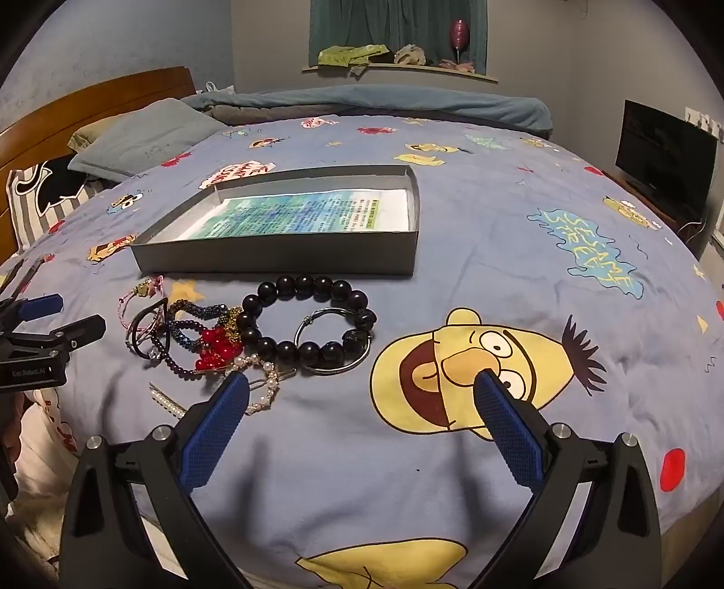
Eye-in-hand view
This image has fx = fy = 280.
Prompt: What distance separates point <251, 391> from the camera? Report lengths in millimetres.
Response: I'd say 159 mm.

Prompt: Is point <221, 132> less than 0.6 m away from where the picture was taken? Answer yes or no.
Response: no

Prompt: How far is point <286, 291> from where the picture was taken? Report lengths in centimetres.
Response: Close to 20.0 cm.

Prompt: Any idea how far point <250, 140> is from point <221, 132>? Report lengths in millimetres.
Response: Just about 329 mm.

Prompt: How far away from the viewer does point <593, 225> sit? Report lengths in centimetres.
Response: Approximately 27.8 cm.

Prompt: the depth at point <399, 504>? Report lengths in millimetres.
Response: Depth: 106 mm.

